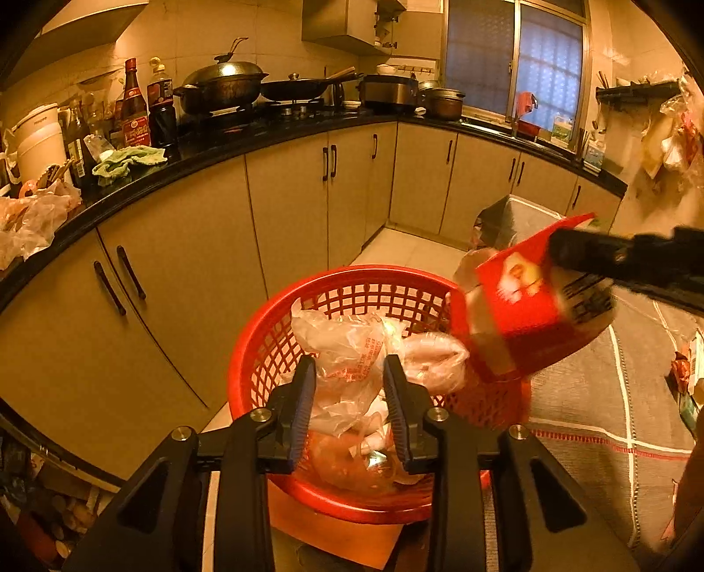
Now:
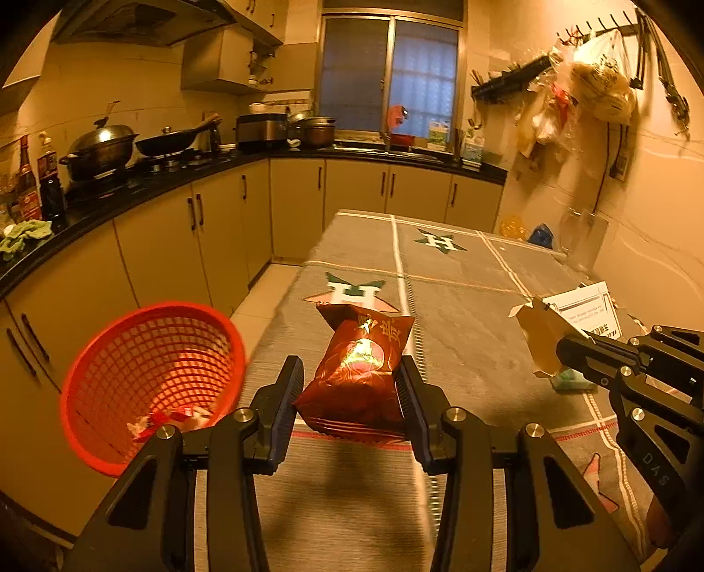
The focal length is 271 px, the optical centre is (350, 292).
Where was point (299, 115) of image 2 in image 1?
[427, 84]
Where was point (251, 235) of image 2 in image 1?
[374, 196]
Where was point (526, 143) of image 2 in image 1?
[652, 163]
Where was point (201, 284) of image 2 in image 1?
[322, 238]
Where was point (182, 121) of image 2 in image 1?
[305, 71]
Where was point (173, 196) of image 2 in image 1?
[310, 142]
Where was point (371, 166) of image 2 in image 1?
[501, 150]
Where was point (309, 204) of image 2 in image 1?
[434, 175]
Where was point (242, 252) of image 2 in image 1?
[363, 211]
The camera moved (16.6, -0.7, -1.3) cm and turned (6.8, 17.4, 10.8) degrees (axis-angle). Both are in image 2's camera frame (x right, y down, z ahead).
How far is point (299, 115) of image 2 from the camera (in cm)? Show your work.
Same point in image 1: (427, 84)
Lens distortion: too large to triangulate
Depth ≈ 158.1 cm
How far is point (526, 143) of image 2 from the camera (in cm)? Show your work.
Same point in image 1: (652, 163)
Lens distortion: too large to triangulate
Depth ≈ 88.0 cm
